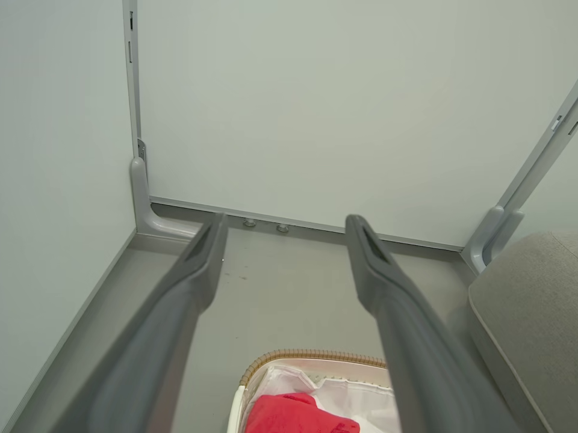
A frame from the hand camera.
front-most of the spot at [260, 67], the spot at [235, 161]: the spot at [260, 67]
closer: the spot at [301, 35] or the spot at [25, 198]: the spot at [25, 198]
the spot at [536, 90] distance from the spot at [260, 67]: 62.7 cm
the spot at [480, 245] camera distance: 88.5 cm
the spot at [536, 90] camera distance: 65.0 cm
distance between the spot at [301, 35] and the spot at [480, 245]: 77.6 cm
